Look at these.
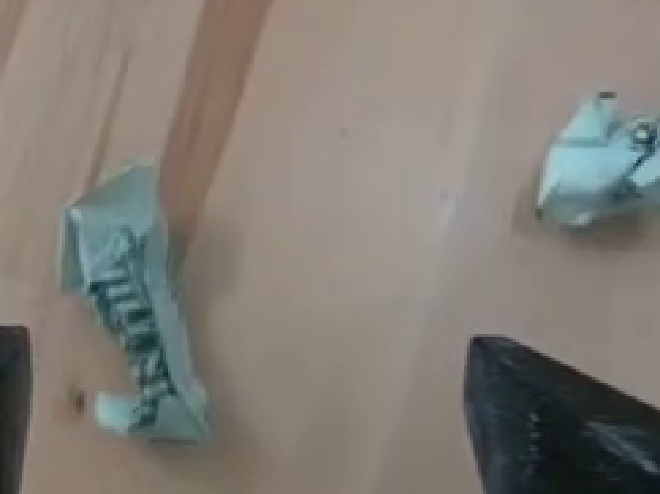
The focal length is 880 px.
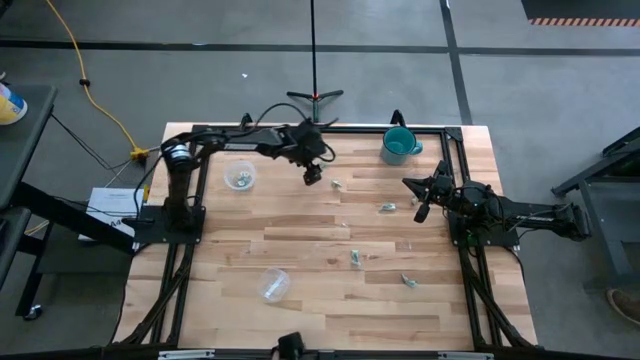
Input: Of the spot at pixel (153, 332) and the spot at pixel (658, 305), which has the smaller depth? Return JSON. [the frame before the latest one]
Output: {"value": "spot at pixel (153, 332)"}
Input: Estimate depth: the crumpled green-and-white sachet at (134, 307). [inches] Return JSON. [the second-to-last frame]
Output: {"value_in": 5.7}
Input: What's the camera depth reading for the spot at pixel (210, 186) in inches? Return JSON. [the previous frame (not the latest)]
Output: {"value_in": 6.3}
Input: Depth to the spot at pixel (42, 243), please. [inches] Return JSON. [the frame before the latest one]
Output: {"value_in": 6.0}
